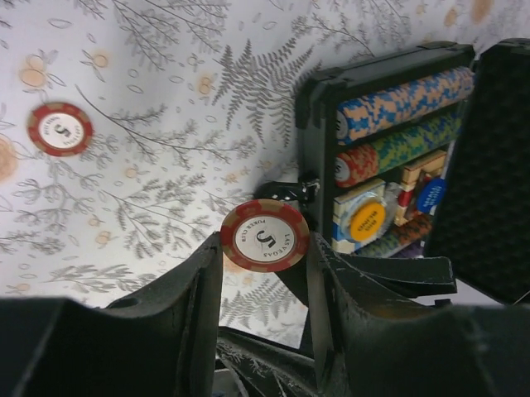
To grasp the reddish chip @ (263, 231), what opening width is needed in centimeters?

Around 3.9 cm.

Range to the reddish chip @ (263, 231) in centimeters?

Around 14.0 cm.

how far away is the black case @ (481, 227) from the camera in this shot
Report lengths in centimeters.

Around 43.9 cm.

